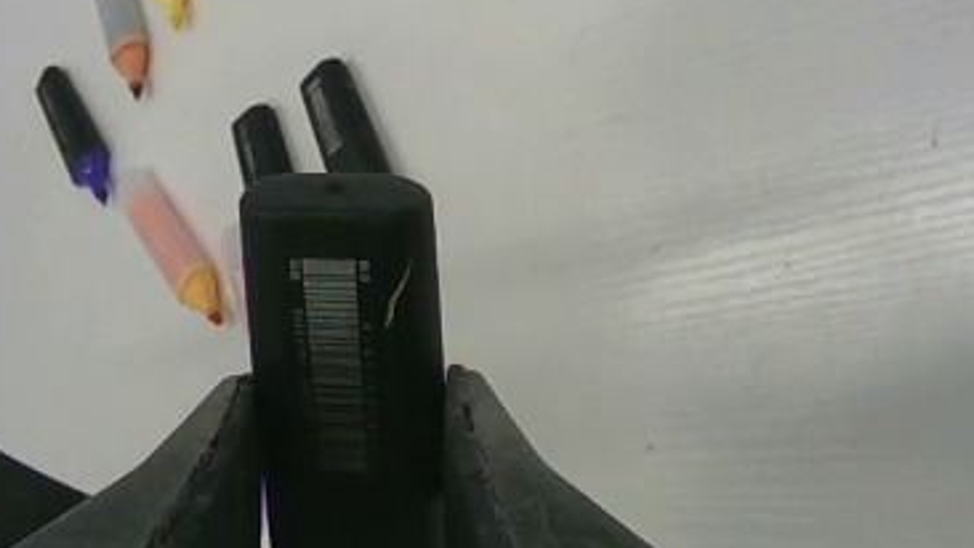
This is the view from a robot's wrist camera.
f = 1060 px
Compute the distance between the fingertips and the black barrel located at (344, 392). approximately 12 millimeters
